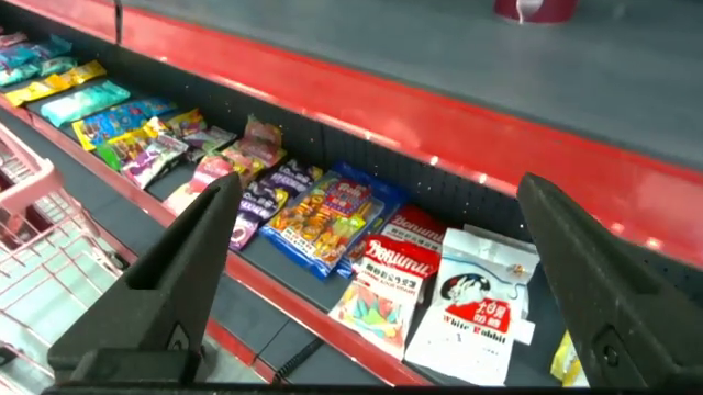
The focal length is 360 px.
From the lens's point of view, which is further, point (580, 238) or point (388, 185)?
point (388, 185)

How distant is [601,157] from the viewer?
185mm

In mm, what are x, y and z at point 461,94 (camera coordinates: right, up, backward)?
(64, 62, -217)

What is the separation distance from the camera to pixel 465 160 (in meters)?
0.221

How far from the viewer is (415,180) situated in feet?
2.291

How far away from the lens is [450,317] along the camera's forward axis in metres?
0.522

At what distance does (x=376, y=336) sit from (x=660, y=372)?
19.36 inches

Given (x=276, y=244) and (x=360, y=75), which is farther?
(x=276, y=244)

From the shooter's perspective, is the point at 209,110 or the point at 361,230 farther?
the point at 209,110

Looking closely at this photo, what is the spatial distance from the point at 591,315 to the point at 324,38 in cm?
27.1

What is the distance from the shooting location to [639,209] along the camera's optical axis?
0.599ft

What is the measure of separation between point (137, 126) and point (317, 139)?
51.5 cm

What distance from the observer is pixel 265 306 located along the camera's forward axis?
3.298ft

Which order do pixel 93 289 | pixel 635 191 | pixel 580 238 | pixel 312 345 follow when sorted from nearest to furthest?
pixel 580 238, pixel 635 191, pixel 312 345, pixel 93 289

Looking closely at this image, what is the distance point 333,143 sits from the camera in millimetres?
766

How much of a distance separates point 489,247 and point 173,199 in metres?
0.620

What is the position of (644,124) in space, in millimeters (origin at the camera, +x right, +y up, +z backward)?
(155, 40, -195)

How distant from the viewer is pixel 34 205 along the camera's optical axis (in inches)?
21.06

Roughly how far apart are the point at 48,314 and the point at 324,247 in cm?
105.7

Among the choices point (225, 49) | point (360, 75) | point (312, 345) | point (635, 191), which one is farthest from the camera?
point (312, 345)

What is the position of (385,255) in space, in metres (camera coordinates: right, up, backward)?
(0.051, -0.092, -0.591)

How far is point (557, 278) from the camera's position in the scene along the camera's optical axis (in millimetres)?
104

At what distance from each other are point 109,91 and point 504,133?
1209 millimetres
